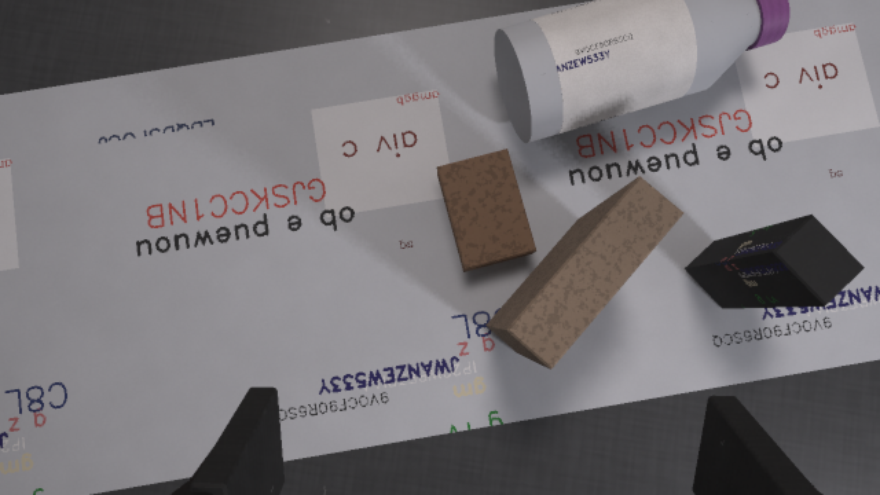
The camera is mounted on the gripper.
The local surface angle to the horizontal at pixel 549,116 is 58 deg.
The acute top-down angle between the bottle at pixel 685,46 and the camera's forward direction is 74 deg.
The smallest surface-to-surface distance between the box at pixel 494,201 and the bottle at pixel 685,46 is 1 centimetre.
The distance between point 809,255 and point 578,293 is 9 centimetres.
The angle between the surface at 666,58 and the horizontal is 34 deg.
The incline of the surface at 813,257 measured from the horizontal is 0 deg.
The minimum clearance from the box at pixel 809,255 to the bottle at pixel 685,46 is 7 centimetres.
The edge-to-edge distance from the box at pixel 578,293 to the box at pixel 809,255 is 4 centimetres.
